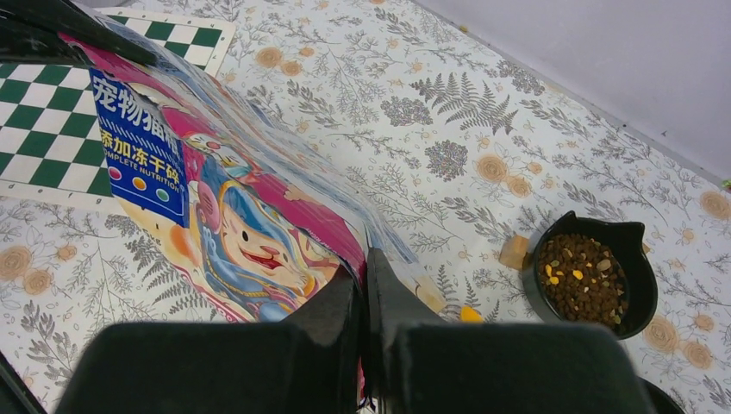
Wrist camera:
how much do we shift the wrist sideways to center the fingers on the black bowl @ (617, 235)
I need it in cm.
Right: 26.9 centimeters.
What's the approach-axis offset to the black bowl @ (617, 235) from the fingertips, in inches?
6.1 inches.
